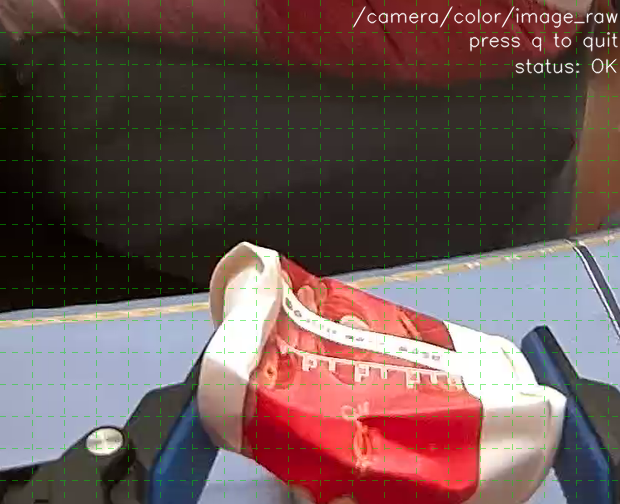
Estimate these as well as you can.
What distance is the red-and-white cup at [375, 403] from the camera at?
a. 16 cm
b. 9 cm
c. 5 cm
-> b
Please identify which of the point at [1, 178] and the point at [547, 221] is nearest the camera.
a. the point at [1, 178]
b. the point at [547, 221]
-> b
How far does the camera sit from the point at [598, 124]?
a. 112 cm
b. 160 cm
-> a
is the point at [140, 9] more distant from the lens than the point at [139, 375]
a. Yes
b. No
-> a
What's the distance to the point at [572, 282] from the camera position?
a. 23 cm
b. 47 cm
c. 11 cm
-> a
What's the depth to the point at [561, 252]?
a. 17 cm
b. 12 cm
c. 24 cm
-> c
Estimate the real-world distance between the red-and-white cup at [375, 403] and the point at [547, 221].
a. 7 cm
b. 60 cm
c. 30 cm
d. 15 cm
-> c
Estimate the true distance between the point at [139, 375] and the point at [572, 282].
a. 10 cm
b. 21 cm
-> b
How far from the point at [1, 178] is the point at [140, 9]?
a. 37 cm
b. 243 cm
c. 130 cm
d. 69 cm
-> a
